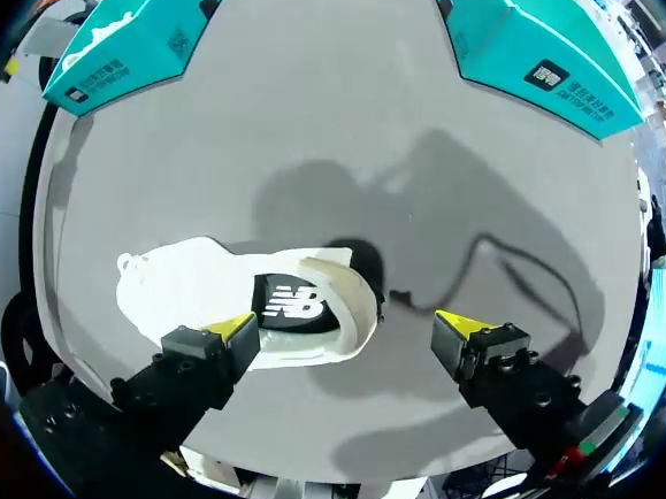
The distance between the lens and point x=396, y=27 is 228 millimeters.
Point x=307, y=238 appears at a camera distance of 243 millimeters.
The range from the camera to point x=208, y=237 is 247 millimeters.
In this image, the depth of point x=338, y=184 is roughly 241 millimeters.
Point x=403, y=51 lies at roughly 231 millimeters from the camera.
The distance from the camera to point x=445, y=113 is 233 millimeters.
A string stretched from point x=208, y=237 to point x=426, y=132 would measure 268 millimeters.
